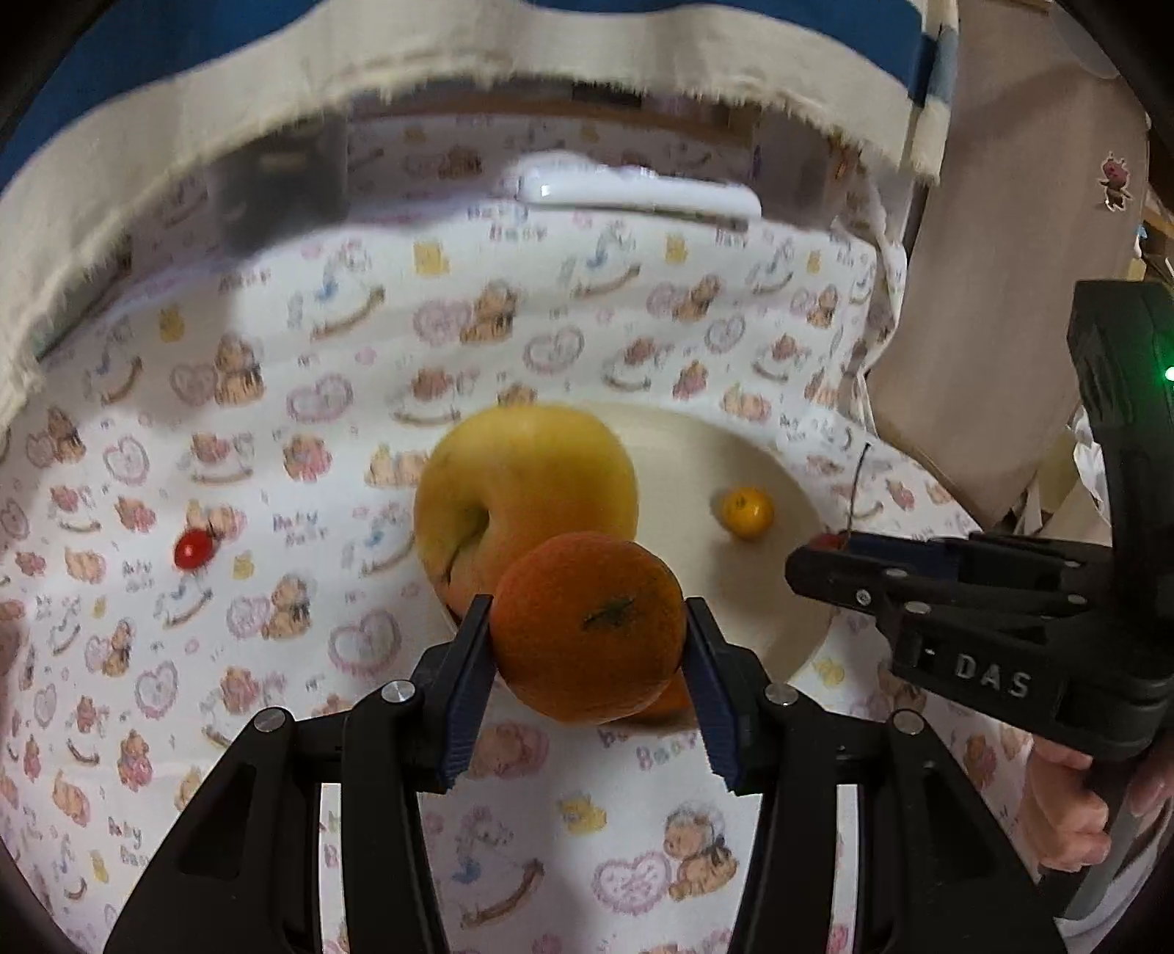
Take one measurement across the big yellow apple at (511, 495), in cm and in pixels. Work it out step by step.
True size ~ 8.3 cm
Opposite edges: (416, 538), (621, 446)
Apparent size = sqrt((621 - 416)**2 + (538 - 446)**2) = 225 px
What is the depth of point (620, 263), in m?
0.215
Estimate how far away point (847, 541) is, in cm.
16.2
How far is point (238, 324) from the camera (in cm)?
14.9
